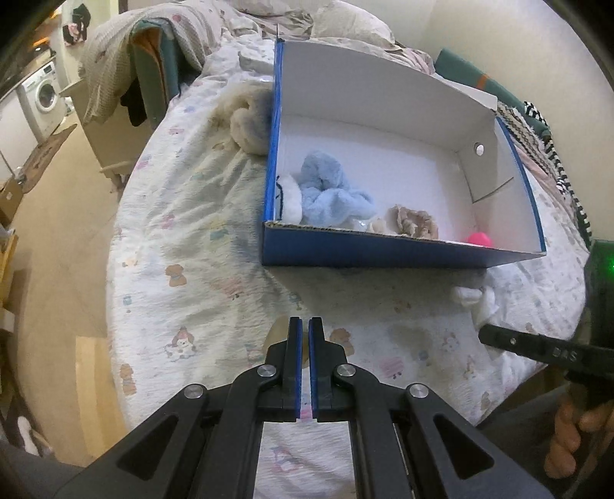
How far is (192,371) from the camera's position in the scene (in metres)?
0.17

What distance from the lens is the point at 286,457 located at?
14.7 centimetres

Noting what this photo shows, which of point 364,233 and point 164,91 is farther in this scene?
point 164,91

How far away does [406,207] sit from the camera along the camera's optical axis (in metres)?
0.28

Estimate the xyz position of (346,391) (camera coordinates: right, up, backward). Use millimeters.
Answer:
(14, -45, -72)

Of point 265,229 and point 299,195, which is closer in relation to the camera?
point 265,229

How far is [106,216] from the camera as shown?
2.432 ft

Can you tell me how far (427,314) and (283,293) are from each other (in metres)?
0.16

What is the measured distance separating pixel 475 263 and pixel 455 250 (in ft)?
0.33

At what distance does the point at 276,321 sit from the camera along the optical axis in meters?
0.20

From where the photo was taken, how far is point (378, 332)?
8.49 inches

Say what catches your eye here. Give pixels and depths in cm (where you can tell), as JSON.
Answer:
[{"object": "blue cardboard box", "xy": [384, 253]}, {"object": "pink ball", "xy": [480, 239], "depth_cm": 25.5}, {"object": "light blue plush", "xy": [330, 192], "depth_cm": 22.3}, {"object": "draped chair", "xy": [150, 77]}, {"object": "bed", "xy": [192, 246], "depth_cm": 22.4}]

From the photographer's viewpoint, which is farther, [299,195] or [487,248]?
[299,195]

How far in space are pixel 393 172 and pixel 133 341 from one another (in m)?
0.36

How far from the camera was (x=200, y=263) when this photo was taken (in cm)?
21.8

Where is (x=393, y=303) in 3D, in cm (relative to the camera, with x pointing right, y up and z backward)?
(9.4, -4.4, -23.3)

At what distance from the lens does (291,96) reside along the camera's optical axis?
0.25 meters

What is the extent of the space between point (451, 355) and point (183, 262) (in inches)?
11.92
